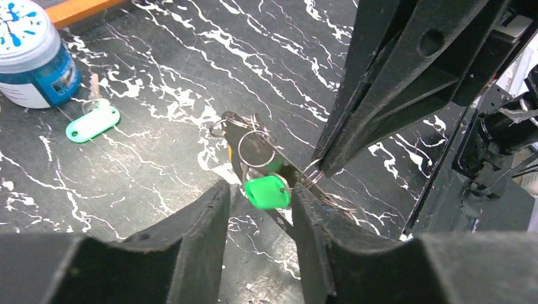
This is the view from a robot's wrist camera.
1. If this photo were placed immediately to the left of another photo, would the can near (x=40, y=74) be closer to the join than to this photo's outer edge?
no
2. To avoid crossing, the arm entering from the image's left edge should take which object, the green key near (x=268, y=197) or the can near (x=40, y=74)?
the can
